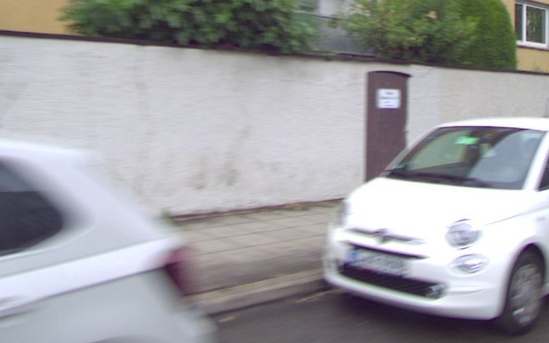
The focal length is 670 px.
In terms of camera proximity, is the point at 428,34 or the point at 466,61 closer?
the point at 428,34

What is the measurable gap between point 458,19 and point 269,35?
449cm

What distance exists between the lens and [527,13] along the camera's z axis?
785 inches

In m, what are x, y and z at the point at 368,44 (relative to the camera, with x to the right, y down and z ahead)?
(1.74, -2.25, 12.22)

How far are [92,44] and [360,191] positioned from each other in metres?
3.57

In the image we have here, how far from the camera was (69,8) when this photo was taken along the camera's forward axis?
762 cm

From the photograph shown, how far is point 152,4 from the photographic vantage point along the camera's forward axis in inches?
299

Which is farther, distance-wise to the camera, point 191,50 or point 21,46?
point 191,50

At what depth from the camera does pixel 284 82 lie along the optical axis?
9135 millimetres

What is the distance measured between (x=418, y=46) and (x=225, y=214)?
5245 mm

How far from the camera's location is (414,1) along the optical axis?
38.1 ft

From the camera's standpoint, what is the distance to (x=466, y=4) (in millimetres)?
12981

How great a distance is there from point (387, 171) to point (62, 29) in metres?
3.68

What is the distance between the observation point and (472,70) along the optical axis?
40.1 feet

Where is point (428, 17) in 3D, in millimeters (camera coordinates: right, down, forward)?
(2633, -2531, 11290)

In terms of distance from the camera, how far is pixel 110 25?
24.9 ft

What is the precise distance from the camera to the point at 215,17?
8.12m

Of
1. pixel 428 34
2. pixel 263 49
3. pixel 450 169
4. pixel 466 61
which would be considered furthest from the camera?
pixel 466 61

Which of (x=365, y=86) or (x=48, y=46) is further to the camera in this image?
(x=365, y=86)

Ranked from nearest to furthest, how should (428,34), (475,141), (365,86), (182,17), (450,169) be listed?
(450,169), (475,141), (182,17), (365,86), (428,34)

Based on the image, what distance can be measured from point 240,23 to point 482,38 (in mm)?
6519

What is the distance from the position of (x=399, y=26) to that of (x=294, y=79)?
231cm

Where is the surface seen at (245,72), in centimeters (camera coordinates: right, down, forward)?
(-38, -124, 867)
